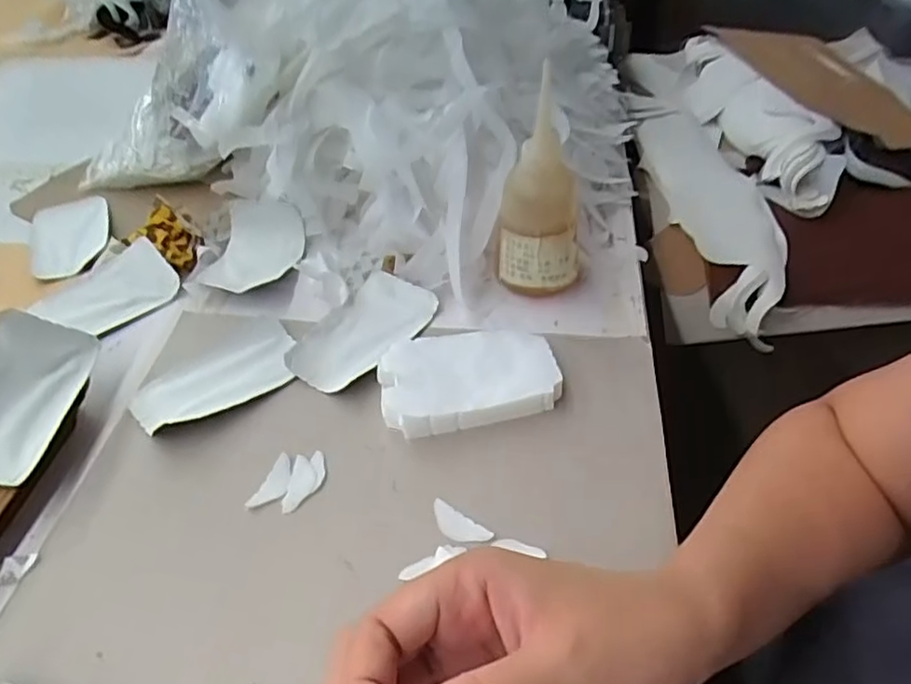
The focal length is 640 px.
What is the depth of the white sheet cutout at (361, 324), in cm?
48.8
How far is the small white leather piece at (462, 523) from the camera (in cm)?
37.6
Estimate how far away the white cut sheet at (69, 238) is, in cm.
59.9
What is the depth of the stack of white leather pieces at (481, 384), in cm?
44.6
